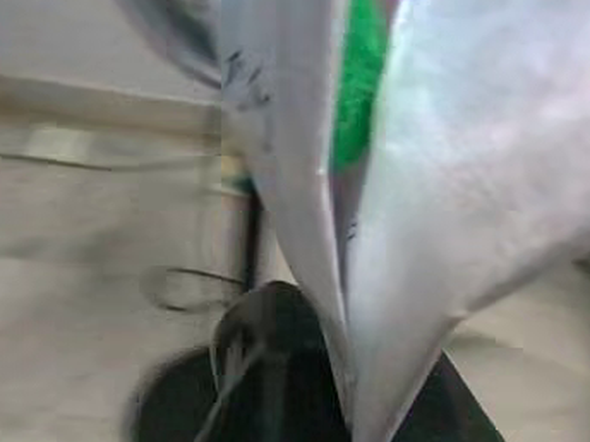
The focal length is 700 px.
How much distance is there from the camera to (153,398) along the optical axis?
0.90 meters

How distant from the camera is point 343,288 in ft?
0.21

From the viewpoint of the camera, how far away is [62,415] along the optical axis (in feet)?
2.90

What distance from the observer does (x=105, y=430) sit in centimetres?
87.3

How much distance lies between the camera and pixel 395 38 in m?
0.07

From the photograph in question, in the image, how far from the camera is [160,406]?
0.90m

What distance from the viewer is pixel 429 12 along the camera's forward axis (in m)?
0.07

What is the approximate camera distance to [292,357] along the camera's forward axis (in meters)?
0.07

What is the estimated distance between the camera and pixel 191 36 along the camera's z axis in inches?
18.84
